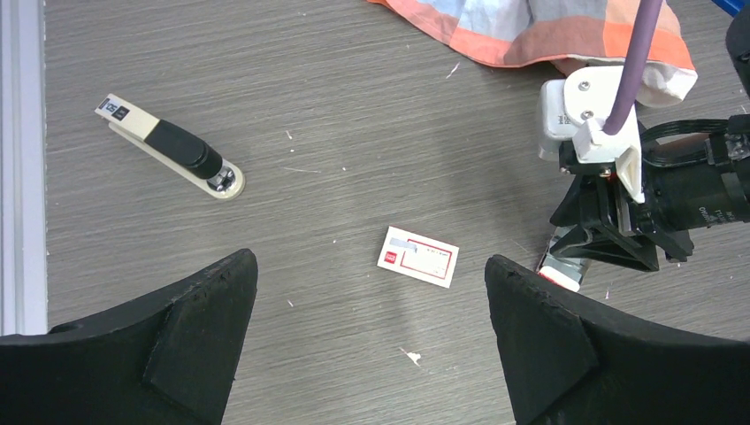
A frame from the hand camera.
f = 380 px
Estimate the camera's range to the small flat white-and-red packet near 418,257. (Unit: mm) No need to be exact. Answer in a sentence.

It's about 348 mm away.

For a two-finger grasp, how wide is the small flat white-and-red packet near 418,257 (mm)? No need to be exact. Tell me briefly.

About 39 mm.

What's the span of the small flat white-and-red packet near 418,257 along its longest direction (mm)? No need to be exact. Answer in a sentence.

I'd guess 68 mm.

